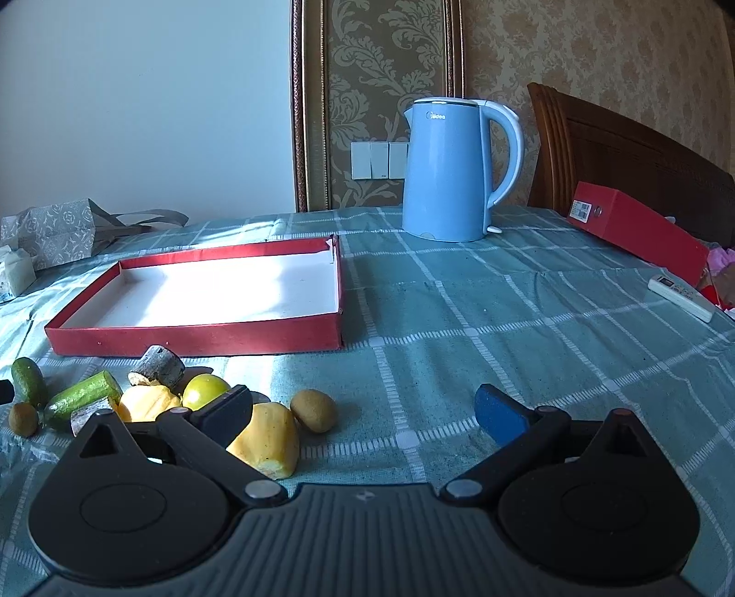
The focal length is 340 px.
Between the brown kiwi near (313, 410) and the red box near (638, 229), which is nearer the lens? the brown kiwi
does the green round fruit near (204, 390) exceed 3in in distance from the camera
True or false? true
Distance from point (284, 95) to the checked tablecloth near (460, 293)? ~25.2in
Given the shallow red tray near (197, 333) and point (438, 140), return the one closer to the camera. the shallow red tray near (197, 333)
